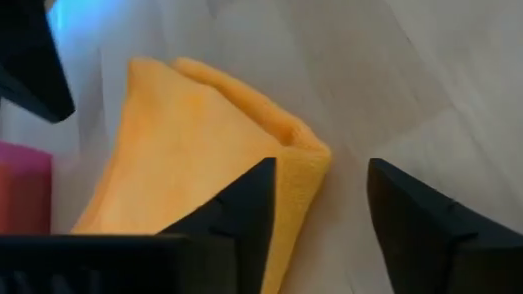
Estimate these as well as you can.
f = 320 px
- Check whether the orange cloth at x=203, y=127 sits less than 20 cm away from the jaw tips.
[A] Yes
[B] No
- [A]
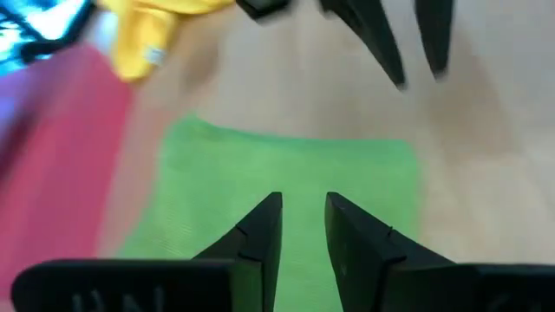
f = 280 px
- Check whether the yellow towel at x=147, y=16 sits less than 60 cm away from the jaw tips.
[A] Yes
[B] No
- [A]
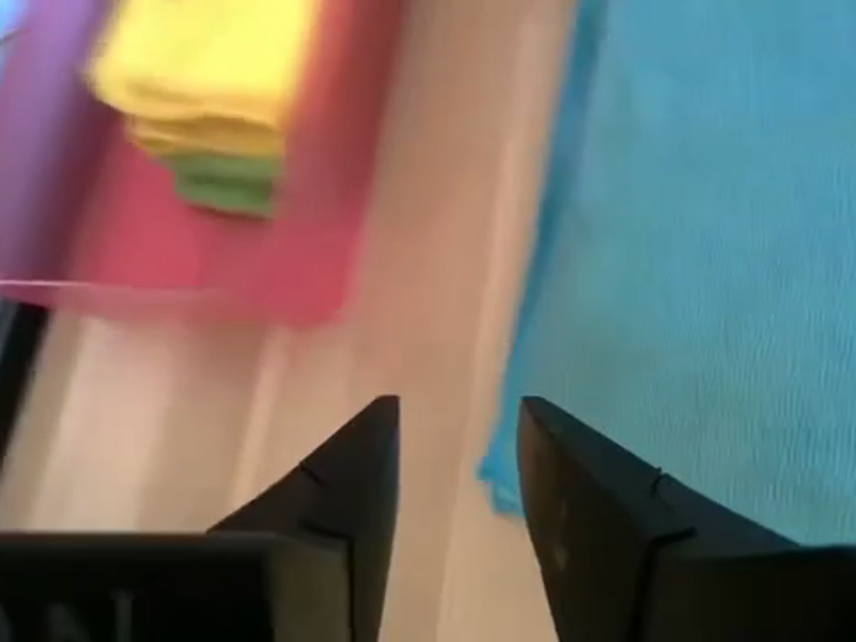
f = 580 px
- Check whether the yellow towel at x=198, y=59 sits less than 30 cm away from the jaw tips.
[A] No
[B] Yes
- [B]
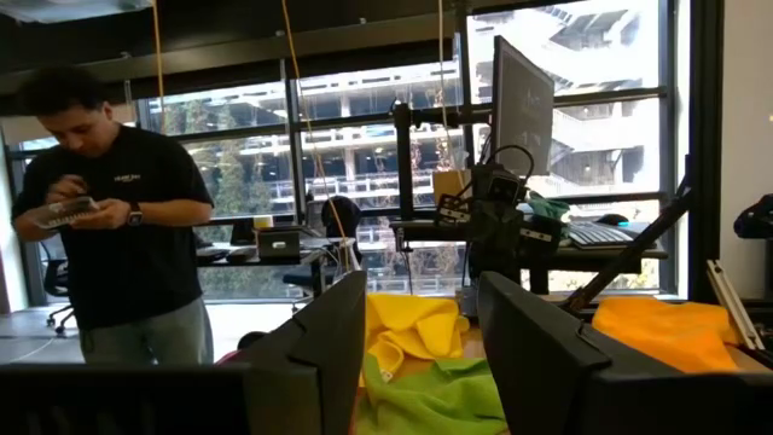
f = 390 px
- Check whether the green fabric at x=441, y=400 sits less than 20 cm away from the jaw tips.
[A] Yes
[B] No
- [B]
